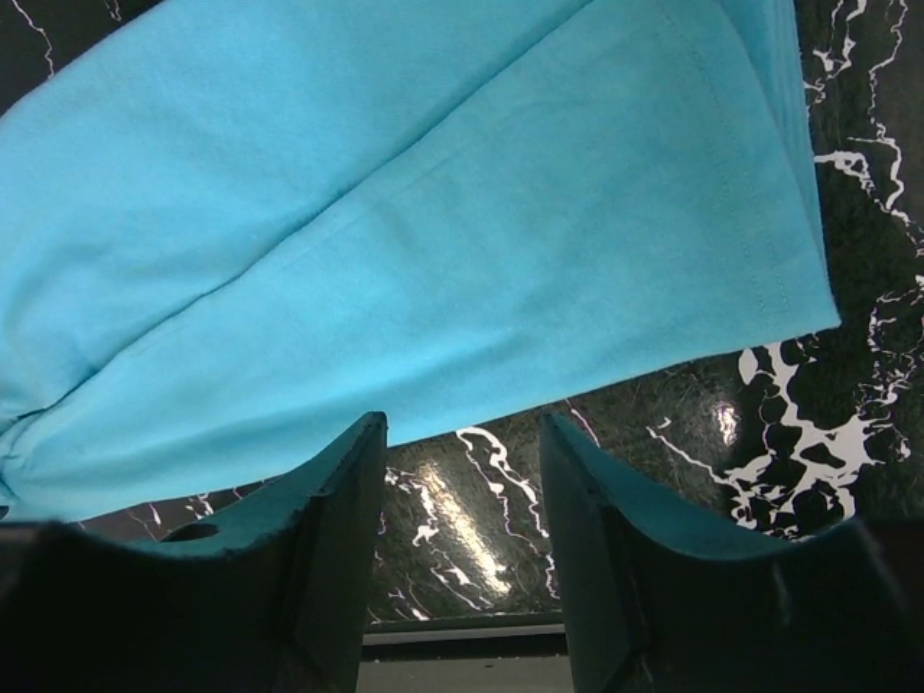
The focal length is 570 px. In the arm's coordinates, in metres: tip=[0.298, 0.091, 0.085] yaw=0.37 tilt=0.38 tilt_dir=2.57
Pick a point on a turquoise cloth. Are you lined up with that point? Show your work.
Turquoise cloth: pixel (293, 215)
Going straight down, the gripper lands at: (507, 302)
Gap right in the image ≈ -0.079 m
Gap up in the image ≈ 0.029 m
Image right, in the arm's axes = (cos(yaw), sin(yaw)) = (cos(0.37), sin(0.37)) = (0.932, 0.362)
Image up, in the arm's axes = (-sin(yaw), cos(yaw)) = (-0.362, 0.932)
Move = gap right × image right + gap up × image up = -0.079 × (0.932, 0.362) + 0.029 × (-0.362, 0.932) = (-0.084, -0.002) m
New position = tip + move = (0.298, 0.091) + (-0.084, -0.002) = (0.214, 0.089) m
Length of the move = √((-0.084)² + (-0.002)²) = 0.084 m
Lined up (within 0.02 m)? 0.084 ≥ 0.02, so no
